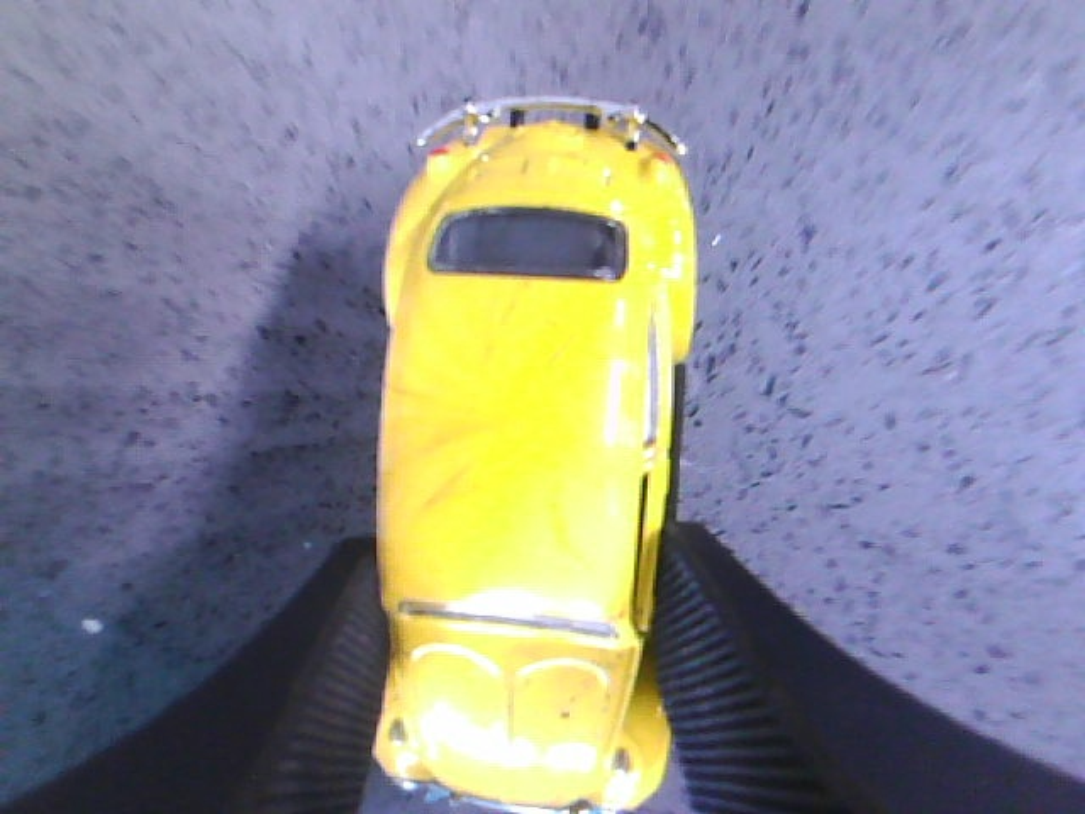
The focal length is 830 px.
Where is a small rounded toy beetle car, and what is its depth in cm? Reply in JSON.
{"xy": [539, 263], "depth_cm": 10.3}
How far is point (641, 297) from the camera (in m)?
0.103
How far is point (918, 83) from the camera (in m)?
0.170
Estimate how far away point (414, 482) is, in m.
0.102
